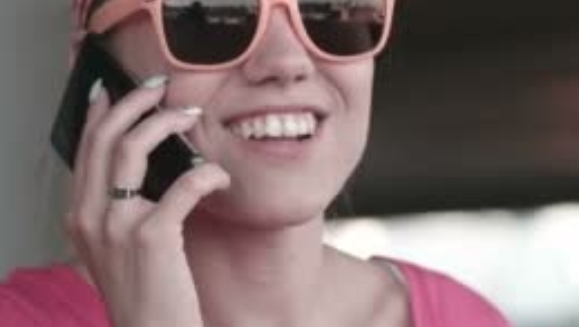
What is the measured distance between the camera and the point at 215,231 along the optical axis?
292cm

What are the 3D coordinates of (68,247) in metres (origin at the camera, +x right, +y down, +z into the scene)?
(-0.38, 0.14, 3.39)

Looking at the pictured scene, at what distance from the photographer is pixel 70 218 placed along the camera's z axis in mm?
2571

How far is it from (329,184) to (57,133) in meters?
0.41

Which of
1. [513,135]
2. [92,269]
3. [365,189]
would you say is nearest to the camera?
[92,269]

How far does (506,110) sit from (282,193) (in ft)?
71.2

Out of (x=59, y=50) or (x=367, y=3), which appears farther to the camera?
(x=59, y=50)

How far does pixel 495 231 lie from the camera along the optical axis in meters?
37.7

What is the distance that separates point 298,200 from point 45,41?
84 cm

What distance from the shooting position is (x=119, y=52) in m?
2.84

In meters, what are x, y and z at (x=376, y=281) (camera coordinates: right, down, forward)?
(0.14, 0.19, 3.25)

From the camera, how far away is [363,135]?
2.85 meters

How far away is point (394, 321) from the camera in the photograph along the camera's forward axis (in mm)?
3185

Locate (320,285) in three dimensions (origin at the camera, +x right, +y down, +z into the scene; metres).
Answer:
(0.05, 0.20, 3.16)

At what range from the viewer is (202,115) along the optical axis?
2729 millimetres

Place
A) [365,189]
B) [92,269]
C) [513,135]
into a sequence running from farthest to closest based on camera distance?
[365,189] > [513,135] > [92,269]

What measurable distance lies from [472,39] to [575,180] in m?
9.32

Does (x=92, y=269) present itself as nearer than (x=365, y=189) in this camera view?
Yes

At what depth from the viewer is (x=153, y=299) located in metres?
2.49

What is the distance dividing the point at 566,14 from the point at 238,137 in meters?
15.8

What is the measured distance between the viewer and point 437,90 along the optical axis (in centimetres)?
2358

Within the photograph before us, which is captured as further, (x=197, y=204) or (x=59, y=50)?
(x=59, y=50)

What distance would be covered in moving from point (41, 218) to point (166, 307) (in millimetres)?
933
